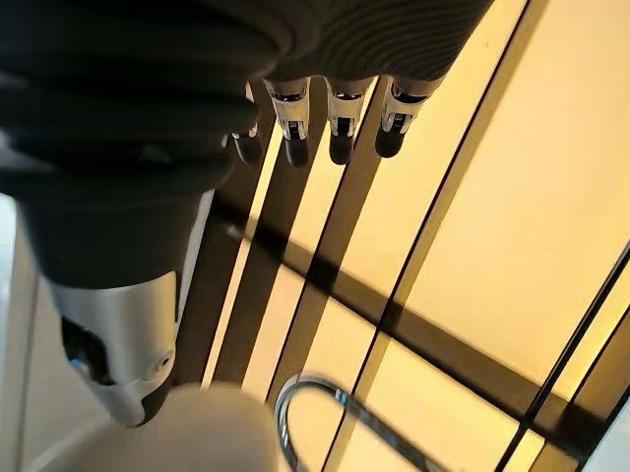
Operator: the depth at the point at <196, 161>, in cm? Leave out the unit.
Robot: 6.2
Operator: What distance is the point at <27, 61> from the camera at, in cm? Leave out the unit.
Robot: 4.4
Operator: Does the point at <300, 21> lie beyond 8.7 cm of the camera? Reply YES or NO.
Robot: NO
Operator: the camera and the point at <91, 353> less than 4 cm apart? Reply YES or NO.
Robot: NO
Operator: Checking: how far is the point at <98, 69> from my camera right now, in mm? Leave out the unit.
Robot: 47
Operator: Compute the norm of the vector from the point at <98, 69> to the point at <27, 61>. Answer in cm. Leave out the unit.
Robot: 1.0
